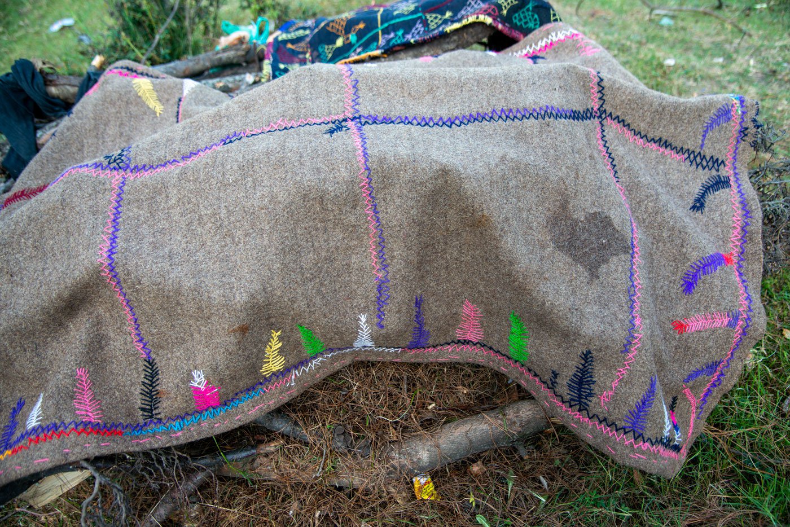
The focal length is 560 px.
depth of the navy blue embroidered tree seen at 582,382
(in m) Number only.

1.001

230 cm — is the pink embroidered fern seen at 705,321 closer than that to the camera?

Yes.

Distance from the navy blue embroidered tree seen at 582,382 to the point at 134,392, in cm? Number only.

79.4

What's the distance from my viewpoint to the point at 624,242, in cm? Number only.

101.2

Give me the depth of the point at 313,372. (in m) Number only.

1.069

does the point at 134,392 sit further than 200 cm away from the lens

No.

